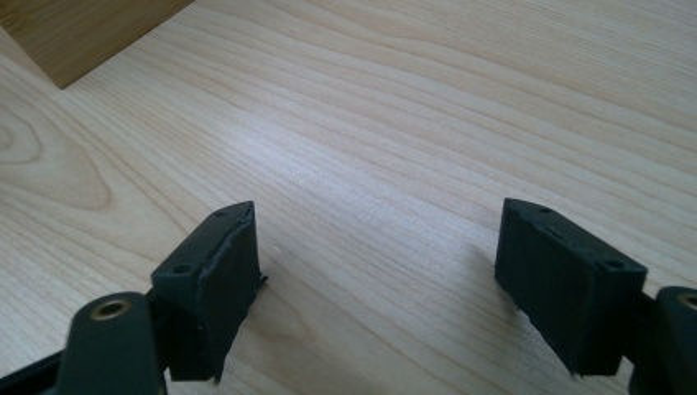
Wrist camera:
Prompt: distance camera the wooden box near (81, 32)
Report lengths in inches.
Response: That's 5.4 inches.

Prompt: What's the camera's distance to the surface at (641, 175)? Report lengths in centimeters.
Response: About 11.9 centimeters from the camera.

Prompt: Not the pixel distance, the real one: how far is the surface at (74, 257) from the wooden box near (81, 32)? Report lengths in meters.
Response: About 0.090 meters, straight-line.

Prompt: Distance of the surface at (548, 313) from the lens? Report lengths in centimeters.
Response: I'd say 7.0 centimeters.

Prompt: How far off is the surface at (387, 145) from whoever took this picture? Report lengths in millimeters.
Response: Roughly 127 millimeters from the viewpoint.

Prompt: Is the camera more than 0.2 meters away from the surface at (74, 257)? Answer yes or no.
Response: No

